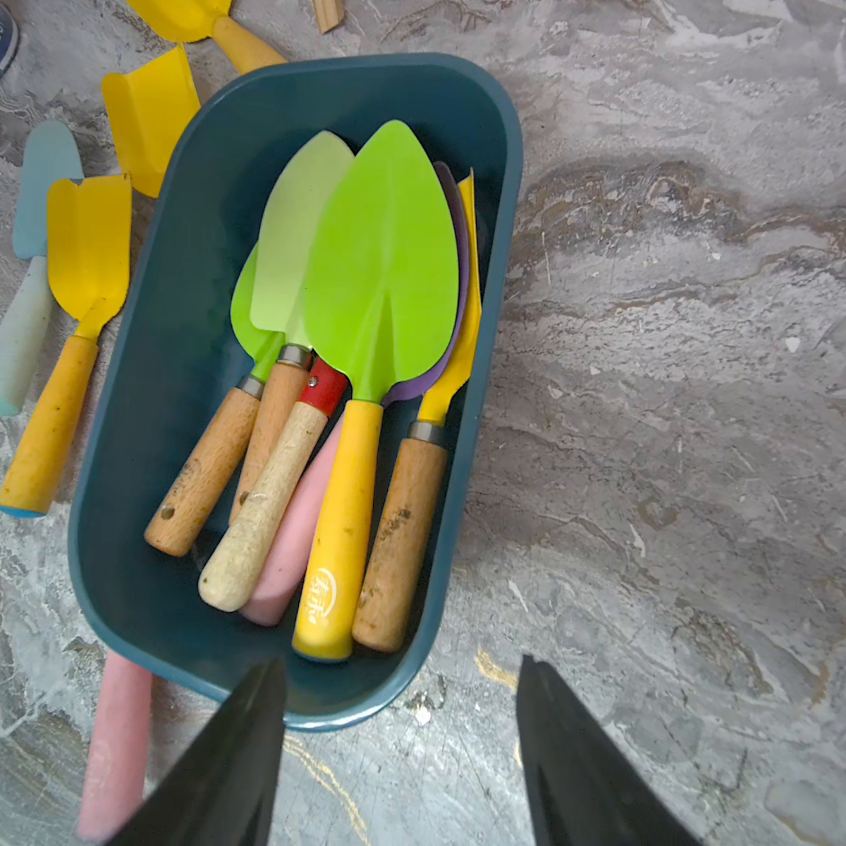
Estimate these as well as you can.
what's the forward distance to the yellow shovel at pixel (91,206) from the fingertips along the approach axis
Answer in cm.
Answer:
~26.4cm
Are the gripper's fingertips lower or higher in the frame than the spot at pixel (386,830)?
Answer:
higher
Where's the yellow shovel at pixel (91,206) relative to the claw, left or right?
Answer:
left
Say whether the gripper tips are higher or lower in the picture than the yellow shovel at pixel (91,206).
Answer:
lower
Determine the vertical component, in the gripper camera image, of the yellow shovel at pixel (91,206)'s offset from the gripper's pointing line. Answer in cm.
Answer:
up: 6.5cm
